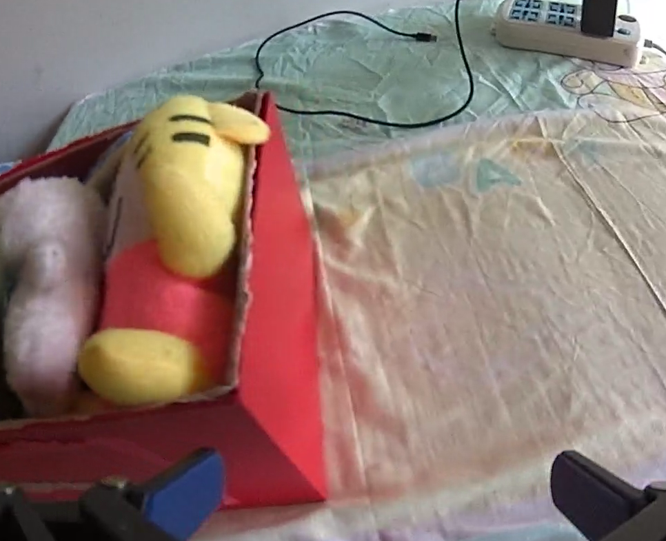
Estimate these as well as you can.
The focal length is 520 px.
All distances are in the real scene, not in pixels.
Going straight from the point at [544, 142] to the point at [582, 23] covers 18.2 cm.
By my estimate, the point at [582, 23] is 44.9 cm from the camera.
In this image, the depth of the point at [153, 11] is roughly 59.1 cm.
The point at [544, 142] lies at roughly 39.7 cm from the camera.
